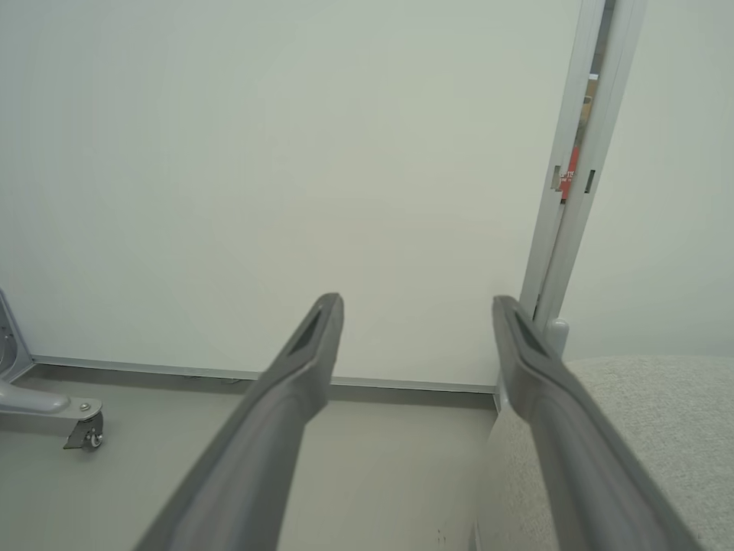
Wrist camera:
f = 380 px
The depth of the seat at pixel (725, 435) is 10.3 in.
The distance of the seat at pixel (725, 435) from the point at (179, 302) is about 29.9 in.
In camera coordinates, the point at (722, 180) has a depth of 20.2 in.
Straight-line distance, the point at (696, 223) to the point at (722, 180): 2.8 in.
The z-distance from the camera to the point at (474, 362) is 27.4 in.
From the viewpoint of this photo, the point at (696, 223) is 21.4 in away.
